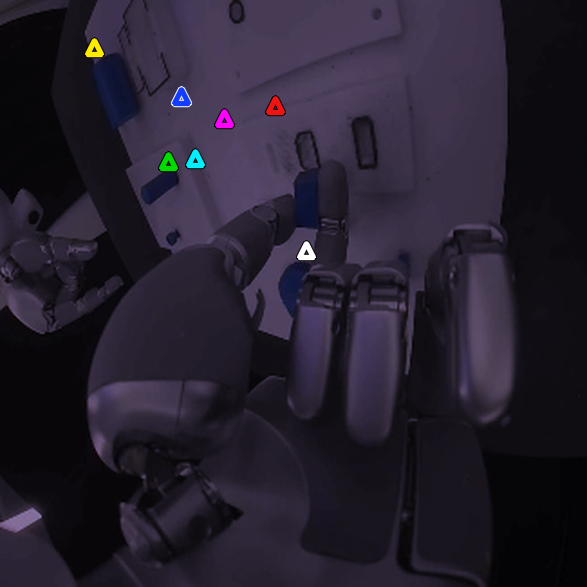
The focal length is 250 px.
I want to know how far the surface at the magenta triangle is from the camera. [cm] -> 15.8
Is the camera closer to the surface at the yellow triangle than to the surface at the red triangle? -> no
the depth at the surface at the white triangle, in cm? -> 19.7
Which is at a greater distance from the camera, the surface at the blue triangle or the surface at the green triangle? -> surface at the green triangle
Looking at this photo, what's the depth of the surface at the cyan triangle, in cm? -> 19.5
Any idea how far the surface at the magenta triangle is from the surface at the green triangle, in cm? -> 8.2
